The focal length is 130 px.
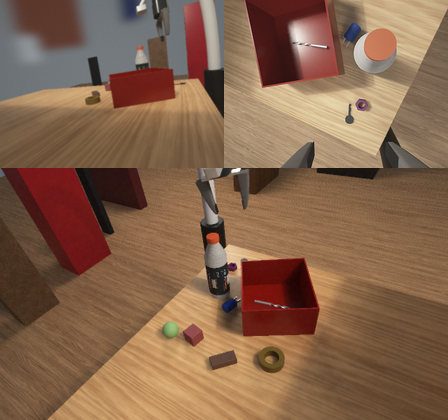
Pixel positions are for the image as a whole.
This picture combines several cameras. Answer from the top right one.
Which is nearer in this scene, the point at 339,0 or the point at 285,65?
the point at 339,0

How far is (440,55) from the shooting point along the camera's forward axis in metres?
0.812

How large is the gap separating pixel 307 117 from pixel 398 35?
0.302 meters

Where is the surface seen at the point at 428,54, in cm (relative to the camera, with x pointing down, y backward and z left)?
(-18.9, -82.5, -60.5)

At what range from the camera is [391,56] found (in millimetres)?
155

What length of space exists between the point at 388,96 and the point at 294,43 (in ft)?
0.877

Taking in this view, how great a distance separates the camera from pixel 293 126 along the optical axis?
1083 millimetres

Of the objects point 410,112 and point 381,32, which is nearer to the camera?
point 381,32

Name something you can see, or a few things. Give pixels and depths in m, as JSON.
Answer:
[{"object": "plug", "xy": [351, 33], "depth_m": 0.276}, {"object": "bottle", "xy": [376, 50], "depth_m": 0.123}, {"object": "bin", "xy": [295, 26], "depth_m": 0.324}, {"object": "key", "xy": [349, 116], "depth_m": 0.320}, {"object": "nut", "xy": [360, 108], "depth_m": 0.304}]

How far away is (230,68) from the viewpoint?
382mm

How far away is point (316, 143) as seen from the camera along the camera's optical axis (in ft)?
3.468

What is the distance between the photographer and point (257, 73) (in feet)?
1.197

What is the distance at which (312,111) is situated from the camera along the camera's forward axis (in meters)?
0.342

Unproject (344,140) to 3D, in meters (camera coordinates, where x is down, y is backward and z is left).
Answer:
(0.149, -0.333, -0.022)

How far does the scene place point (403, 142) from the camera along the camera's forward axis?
914 millimetres

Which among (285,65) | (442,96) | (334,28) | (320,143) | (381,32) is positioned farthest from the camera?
(320,143)

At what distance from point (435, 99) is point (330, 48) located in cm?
88.1

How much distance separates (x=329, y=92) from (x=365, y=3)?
0.223 meters
